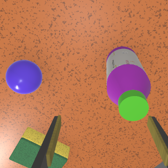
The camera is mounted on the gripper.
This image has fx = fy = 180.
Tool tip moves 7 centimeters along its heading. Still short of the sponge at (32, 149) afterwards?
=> Yes
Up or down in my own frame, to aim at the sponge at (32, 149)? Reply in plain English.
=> Down, in the camera frame.
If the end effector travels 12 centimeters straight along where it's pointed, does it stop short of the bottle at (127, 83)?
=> No
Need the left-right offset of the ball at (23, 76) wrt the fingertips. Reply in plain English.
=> Just about 11.4 centimeters to the left.
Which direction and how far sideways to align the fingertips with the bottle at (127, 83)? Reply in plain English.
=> 2.9 centimeters to the right, approximately.
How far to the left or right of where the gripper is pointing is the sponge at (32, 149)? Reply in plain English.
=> Something like 13.1 centimeters to the left.
